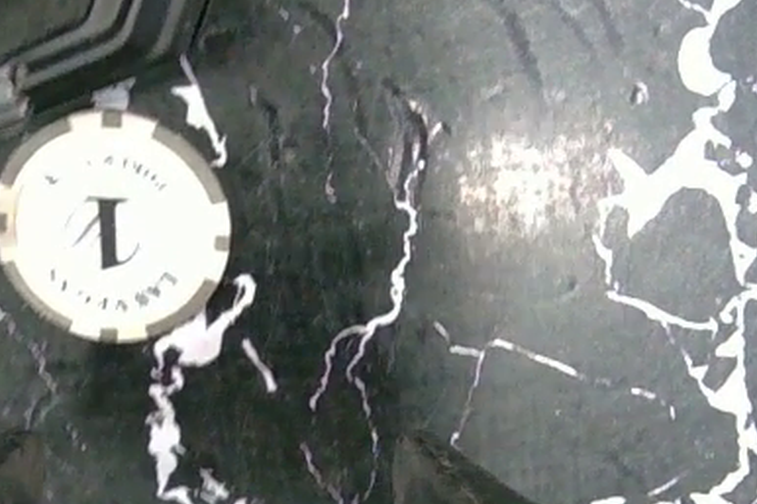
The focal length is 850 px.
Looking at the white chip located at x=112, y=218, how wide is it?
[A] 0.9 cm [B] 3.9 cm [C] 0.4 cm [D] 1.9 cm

[B] 3.9 cm

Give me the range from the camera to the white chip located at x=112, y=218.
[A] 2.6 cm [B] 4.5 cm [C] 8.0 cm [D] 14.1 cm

[D] 14.1 cm

